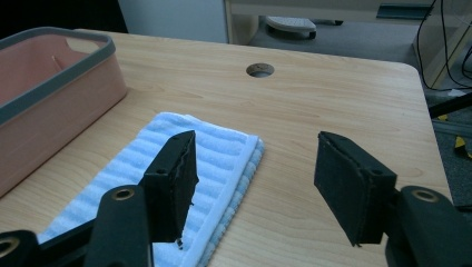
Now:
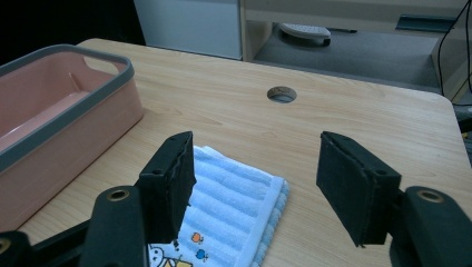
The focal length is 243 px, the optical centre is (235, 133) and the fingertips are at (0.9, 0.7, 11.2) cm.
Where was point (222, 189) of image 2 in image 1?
[200, 150]
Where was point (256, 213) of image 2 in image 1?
[231, 167]
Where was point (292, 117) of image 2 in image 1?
[269, 88]
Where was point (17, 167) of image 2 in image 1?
[1, 131]
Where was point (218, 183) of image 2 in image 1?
[197, 144]
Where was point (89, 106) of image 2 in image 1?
[71, 78]
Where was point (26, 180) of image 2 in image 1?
[11, 146]
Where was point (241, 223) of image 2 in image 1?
[217, 175]
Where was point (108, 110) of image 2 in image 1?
[90, 84]
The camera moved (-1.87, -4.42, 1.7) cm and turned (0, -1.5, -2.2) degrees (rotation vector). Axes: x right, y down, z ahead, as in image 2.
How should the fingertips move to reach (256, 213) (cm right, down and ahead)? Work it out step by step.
In image 1: (231, 167)
Lens distortion: small
With the camera's turn undone = (231, 167) rotated by (0, 1.5, 2.2) degrees = (236, 167)
Shift in y = 167 − 213 = -46 px
Pixels from centre = 167 − 133 = 34 px
Depth = (focal length × move down − pixels from centre × move ahead) ÷ shift = (243 × (-4.42) − 34 × 1.7) ÷ (-46) = (-1074.06 − 57.8) ÷ (-46) = -1131.86 ÷ (-46) = 24.6 cm
Right of the camera = (x − centre x) × depth ÷ focal length = (256 − 235) × 24.6 ÷ 243 = 2.1 cm
Down from the camera = (y − centre y) × depth ÷ focal length = (213 − 133) × 24.6 ÷ 243 = 8.1 cm
From the fingertips = (right, down, depth) − fingertips = (2.1, 8.1, 24.6) − (0.9, 0.7, 11.2) = (1.2, 7.4, 13.4) cm
Between the fingers? no
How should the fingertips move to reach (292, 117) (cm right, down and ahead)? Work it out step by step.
In image 1: (269, 88)
Lens distortion: small
With the camera's turn undone = (269, 88) rotated by (0, 1.5, 2.2) degrees = (277, 89)
Shift in y = 89 − 117 = -28 px
Pixels from centre = 89 − 133 = -44 px
Depth = (focal length × move down − pixels from centre × move ahead) ÷ shift = (243 × (-4.42) − (-44) × 1.7) ÷ (-28) = (-1074.06 − (-74.8)) ÷ (-28) = -999.26 ÷ (-28) = 35.7 cm
Right of the camera = (x − centre x) × depth ÷ focal length = (292 − 235) × 35.7 ÷ 243 = 8.4 cm
Down from the camera = (y − centre y) × depth ÷ focal length = (117 − 133) × 35.7 ÷ 243 = -2.4 cm
From the fingertips = (right, down, depth) − fingertips = (8.4, -2.4, 35.7) − (0.9, 0.7, 11.2) = (7.5, -3.1, 24.5) cm
Between the fingers? no
